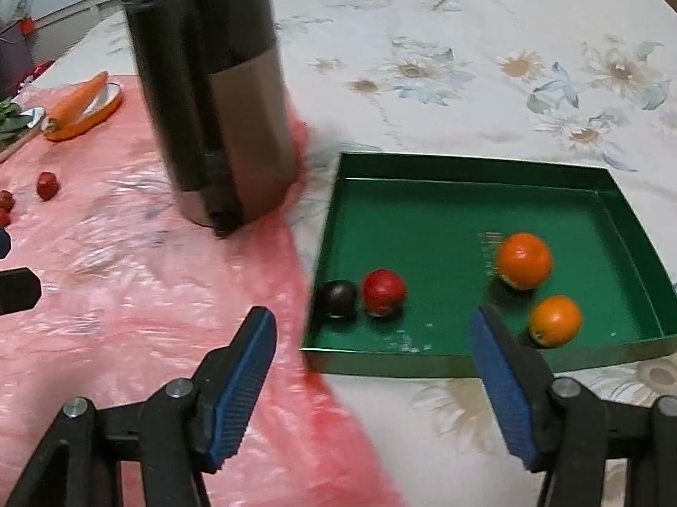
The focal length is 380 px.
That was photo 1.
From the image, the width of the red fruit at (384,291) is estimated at 3 cm.
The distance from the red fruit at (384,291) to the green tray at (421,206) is 13 cm.
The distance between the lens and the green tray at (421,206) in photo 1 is 36 cm.
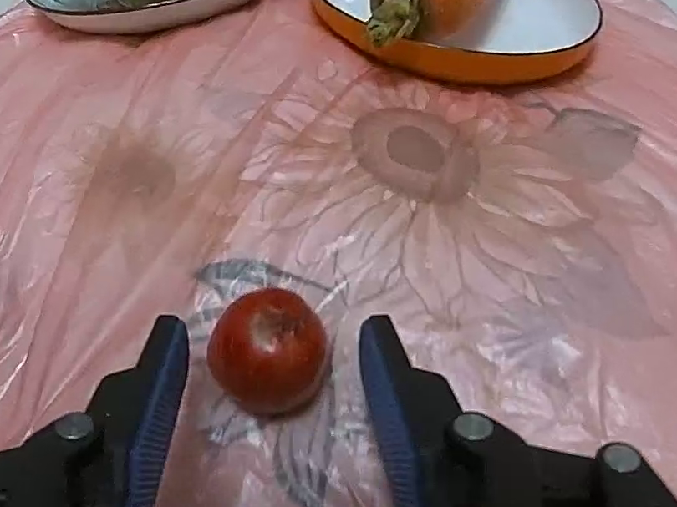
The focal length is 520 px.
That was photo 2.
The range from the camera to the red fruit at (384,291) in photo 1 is 26 cm.
